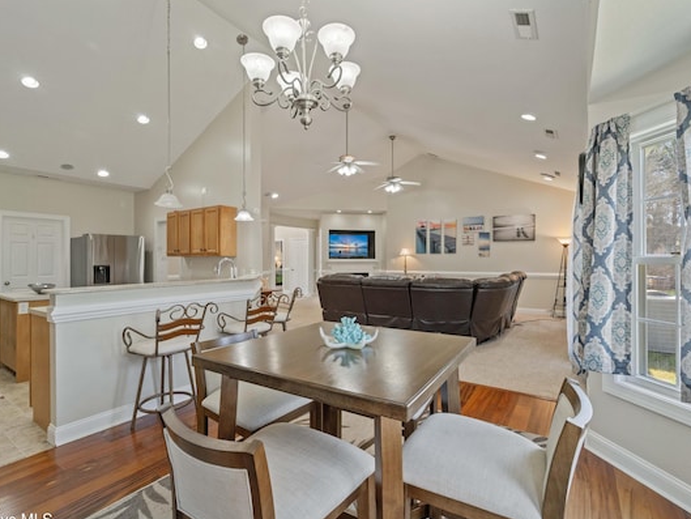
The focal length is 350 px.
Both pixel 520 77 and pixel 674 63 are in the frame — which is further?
pixel 520 77

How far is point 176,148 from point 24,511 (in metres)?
5.29

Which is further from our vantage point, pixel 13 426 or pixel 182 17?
pixel 182 17

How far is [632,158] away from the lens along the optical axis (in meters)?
2.16

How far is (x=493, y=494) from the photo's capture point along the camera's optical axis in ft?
3.39

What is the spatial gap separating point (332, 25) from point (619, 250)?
6.98 ft

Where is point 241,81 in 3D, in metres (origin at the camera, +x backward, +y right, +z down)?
(-5.19, -1.50, -2.55)

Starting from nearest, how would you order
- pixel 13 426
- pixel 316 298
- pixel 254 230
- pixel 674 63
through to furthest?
pixel 674 63, pixel 13 426, pixel 254 230, pixel 316 298

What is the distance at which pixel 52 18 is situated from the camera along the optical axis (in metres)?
3.75

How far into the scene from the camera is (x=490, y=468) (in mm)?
1116

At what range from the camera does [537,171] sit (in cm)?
650

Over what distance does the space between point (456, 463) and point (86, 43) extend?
5387mm

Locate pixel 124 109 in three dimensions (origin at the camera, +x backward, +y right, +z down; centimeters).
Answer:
(-506, -308, -210)

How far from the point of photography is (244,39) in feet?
14.9

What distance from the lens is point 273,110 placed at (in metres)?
5.85

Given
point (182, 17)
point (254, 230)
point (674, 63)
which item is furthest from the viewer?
point (254, 230)

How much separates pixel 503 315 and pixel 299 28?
484 cm

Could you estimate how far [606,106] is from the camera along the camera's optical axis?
2.24 meters

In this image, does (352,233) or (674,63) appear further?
(352,233)

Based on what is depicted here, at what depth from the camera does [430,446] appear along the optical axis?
125cm

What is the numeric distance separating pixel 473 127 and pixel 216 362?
4696mm

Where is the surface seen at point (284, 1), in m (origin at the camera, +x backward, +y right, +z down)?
(-3.32, -0.56, -2.36)

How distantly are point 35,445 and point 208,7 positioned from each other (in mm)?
4395
